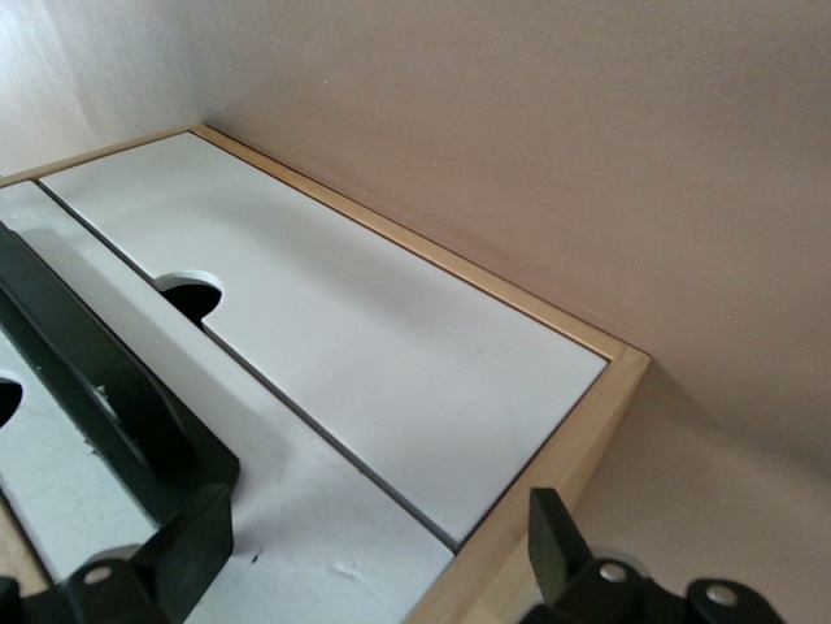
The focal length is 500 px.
Horizontally, the handle at <105, 391> is offset from the gripper to the left.
From the lens, the handle at <105, 391> is about 5.9 inches away.
In the gripper frame, the vertical correction needed to align with the handle at <105, 391> is 1.5 inches up.
